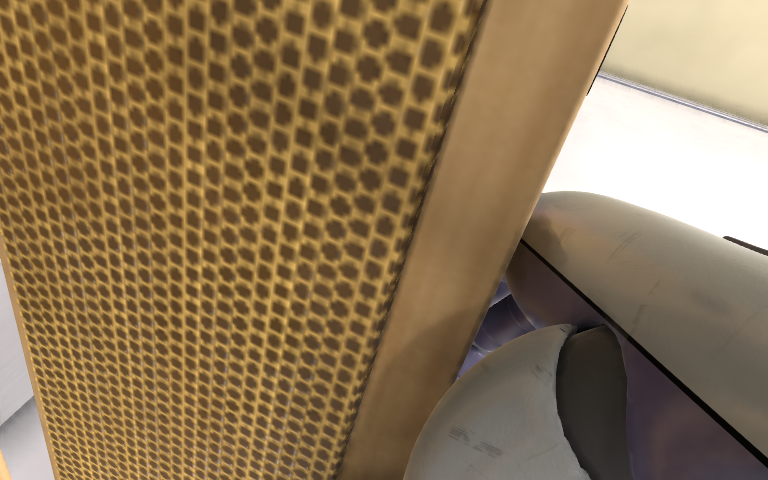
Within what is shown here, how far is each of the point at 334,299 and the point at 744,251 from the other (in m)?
0.07

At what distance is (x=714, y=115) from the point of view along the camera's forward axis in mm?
1655

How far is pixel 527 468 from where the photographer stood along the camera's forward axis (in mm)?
78

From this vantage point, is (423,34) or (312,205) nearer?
(423,34)

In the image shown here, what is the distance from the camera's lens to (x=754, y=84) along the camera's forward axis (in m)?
1.65

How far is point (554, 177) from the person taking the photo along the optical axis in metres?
1.15

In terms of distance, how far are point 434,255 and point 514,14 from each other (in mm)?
44

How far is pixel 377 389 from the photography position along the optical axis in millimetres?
129

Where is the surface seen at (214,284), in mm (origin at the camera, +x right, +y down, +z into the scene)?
(-39, 10, 131)

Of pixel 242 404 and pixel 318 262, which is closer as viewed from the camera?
pixel 318 262

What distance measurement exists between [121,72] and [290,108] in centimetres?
3.8

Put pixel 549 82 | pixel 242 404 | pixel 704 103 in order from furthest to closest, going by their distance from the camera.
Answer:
1. pixel 704 103
2. pixel 242 404
3. pixel 549 82

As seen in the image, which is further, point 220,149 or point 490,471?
point 220,149

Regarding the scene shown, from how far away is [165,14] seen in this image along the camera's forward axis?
0.10 metres

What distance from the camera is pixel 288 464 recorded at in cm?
15.7

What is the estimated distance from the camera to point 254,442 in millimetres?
158

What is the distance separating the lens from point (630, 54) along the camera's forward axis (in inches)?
67.58

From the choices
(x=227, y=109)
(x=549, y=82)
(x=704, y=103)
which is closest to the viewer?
(x=549, y=82)

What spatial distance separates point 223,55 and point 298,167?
23mm

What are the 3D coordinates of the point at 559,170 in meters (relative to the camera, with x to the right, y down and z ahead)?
(0.365, -0.145, 1.175)

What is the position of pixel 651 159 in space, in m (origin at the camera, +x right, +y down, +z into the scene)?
(0.624, -0.188, 1.318)

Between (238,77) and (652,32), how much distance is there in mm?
1860

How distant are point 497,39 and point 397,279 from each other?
0.05 metres
